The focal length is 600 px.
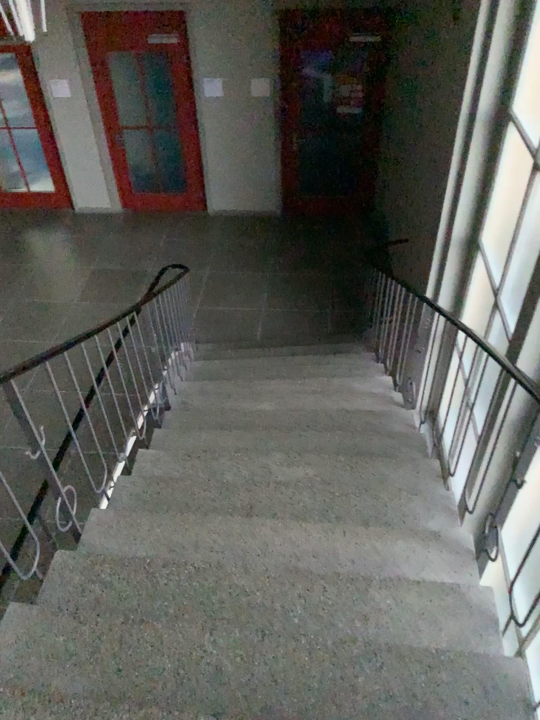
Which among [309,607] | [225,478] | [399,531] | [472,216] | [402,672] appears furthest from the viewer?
[472,216]

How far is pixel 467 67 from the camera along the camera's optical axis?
11.5 ft

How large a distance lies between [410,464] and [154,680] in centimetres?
189

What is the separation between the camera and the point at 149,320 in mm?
3744

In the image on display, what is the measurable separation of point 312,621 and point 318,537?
0.53m

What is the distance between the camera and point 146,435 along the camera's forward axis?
351 cm

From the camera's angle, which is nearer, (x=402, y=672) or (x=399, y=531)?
(x=402, y=672)

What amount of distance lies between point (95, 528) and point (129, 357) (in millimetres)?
1029

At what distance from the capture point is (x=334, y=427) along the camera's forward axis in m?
3.71

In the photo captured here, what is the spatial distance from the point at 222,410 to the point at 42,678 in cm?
234

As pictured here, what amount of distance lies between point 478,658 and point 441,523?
0.82m

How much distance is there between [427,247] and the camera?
16.1ft

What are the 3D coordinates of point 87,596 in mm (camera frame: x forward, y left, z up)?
(2047, 624, -838)

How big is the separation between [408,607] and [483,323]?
2019mm

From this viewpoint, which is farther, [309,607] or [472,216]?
[472,216]

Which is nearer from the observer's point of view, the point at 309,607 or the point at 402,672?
the point at 402,672

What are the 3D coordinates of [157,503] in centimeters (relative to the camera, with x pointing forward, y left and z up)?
(275, 51, -70)

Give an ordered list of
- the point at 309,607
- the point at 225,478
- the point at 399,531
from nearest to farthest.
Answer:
1. the point at 309,607
2. the point at 399,531
3. the point at 225,478

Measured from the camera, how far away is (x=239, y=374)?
15.3 feet

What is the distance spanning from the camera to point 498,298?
343 centimetres

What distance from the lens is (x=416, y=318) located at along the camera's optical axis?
12.7ft

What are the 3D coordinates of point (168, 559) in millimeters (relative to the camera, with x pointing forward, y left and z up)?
(2303, 387, -802)

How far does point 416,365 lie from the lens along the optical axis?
3.88 metres
